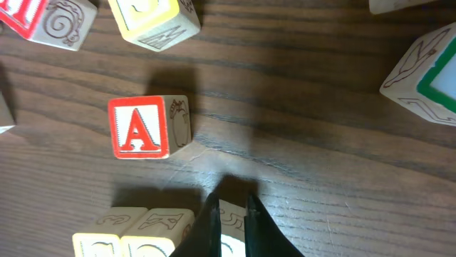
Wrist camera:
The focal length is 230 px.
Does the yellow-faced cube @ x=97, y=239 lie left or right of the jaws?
left
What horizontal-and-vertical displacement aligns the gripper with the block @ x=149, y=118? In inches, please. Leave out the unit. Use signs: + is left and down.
[1.4, -1.2]
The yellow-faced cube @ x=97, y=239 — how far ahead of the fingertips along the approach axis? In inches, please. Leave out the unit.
0.6
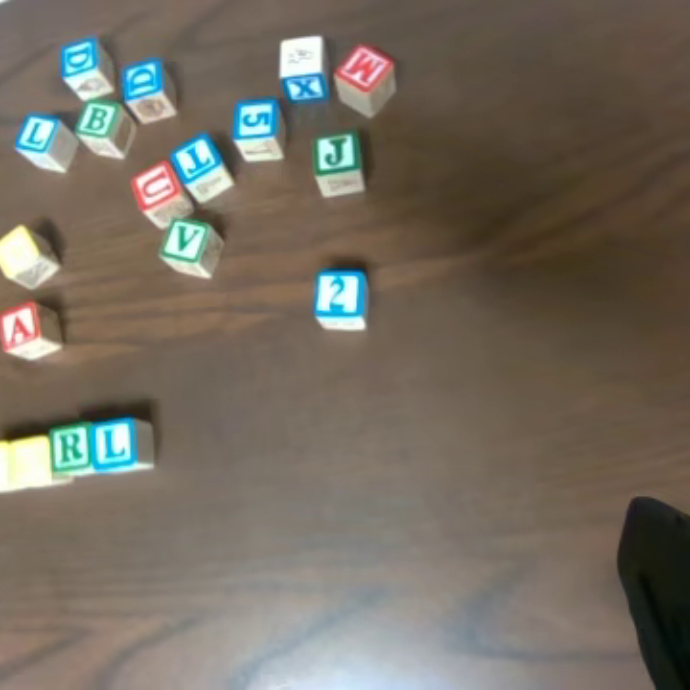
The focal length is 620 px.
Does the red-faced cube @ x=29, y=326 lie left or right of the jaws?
left
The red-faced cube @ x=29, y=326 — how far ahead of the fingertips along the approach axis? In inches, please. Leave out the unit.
12.7
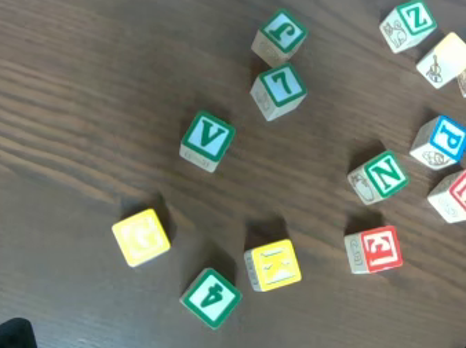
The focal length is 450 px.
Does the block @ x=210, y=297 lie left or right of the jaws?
left
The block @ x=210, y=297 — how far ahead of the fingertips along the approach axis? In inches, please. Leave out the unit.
6.6
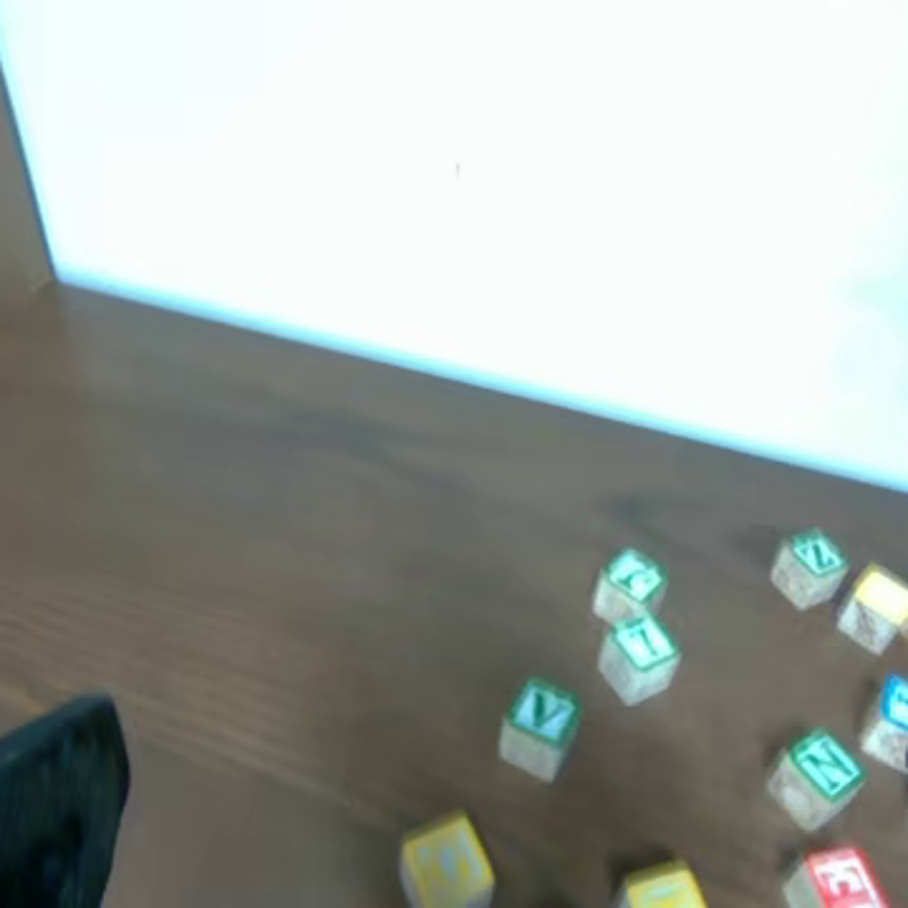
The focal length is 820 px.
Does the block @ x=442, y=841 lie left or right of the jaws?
left
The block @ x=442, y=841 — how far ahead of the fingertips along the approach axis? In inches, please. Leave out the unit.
6.6
